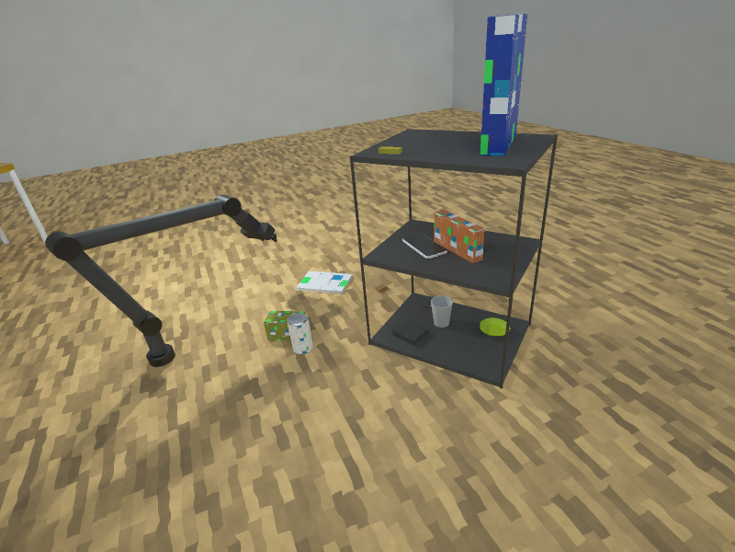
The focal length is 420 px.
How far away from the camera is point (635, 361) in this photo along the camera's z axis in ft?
3.975

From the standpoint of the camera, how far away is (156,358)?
4.401 ft

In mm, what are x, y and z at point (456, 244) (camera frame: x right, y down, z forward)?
(249, -89, 1183)

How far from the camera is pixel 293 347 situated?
134.9cm

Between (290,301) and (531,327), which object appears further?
(290,301)

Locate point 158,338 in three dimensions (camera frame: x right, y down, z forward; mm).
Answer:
(-661, 196, 1334)

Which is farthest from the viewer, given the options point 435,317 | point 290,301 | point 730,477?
point 290,301

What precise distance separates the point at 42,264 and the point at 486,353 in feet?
7.134

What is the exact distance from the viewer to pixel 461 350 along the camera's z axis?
4.219ft

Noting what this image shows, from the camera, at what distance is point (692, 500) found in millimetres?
861

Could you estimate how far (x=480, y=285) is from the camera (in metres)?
1.046

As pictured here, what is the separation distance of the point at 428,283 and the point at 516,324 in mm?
398

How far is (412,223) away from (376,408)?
612 mm

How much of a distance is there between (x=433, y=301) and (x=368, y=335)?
24.1 cm

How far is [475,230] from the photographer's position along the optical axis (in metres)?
1.101

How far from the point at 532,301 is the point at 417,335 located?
381 mm

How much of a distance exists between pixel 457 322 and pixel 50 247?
1.174 meters

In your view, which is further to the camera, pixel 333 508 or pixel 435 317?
pixel 435 317

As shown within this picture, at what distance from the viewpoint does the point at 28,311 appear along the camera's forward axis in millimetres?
1726

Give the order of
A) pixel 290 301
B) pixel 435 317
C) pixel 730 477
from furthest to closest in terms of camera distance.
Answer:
pixel 290 301 > pixel 435 317 > pixel 730 477

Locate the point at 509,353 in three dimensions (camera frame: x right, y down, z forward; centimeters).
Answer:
(42.4, 23.2, 125.9)

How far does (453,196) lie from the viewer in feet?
8.110

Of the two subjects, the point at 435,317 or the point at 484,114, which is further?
the point at 435,317
